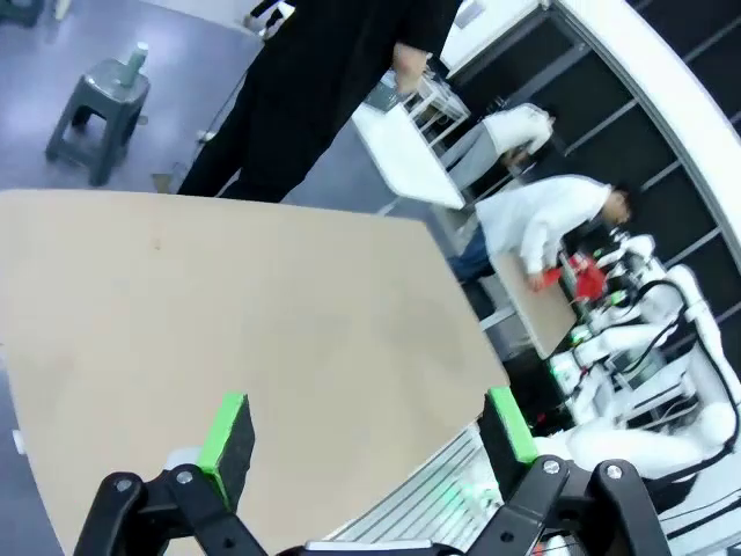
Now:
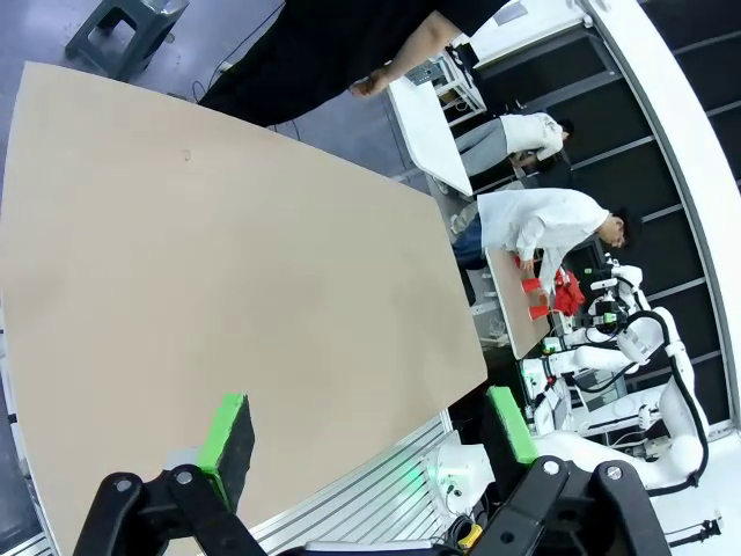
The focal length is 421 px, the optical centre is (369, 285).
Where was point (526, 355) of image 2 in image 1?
[553, 351]
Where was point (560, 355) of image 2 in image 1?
[588, 343]
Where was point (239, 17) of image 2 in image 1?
[206, 84]
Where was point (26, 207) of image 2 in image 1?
[25, 326]
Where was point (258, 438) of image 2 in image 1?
[272, 490]
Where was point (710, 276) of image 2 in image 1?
[723, 224]
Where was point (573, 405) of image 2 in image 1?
[615, 389]
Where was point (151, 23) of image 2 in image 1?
[118, 113]
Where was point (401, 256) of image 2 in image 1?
[394, 288]
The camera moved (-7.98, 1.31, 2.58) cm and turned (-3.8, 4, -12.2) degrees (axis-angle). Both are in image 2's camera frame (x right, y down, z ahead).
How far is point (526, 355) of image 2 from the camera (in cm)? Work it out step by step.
Match in image 1: (553, 351)
Lens distortion: too large to triangulate
Depth ≈ 215.3 cm
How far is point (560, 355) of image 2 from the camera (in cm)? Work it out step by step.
Match in image 1: (588, 343)
Lens distortion: too large to triangulate
Depth ≈ 205.1 cm
